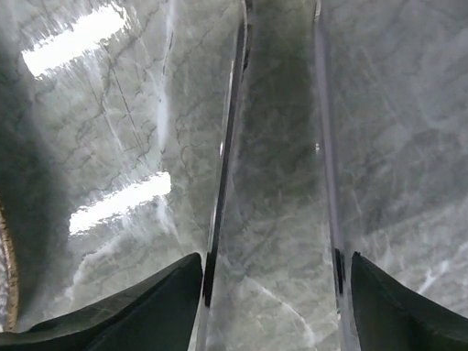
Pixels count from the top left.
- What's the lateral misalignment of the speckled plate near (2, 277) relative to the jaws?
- Something like 100 millimetres left.
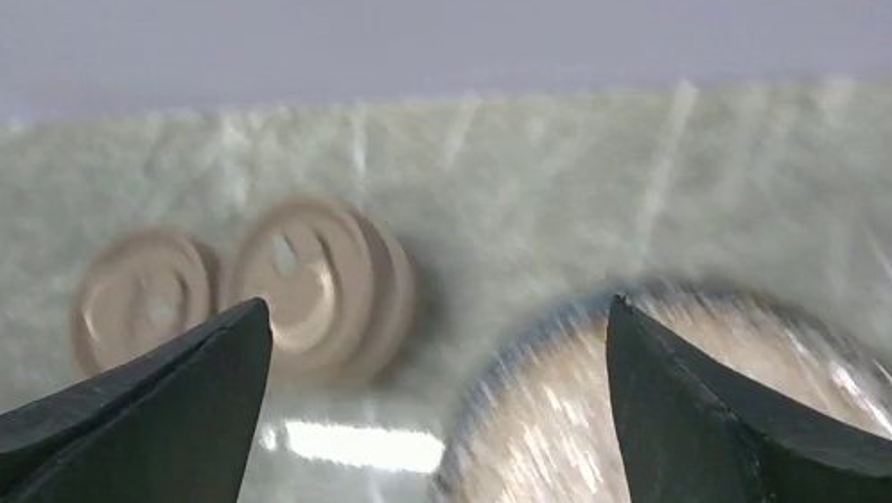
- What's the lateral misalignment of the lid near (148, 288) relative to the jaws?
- Something like 200 millimetres left.
